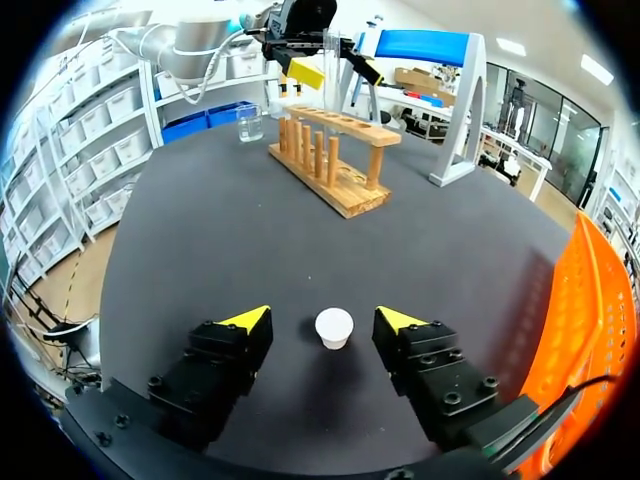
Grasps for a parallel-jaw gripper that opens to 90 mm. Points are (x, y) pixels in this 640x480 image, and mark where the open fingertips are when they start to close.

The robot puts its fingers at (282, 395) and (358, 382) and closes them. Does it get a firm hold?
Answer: No

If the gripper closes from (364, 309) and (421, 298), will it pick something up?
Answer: No

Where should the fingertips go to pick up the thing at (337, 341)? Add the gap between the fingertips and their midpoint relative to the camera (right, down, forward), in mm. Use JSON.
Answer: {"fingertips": [[300, 331], [366, 337]], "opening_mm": 43, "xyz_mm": [6, 66, 126]}

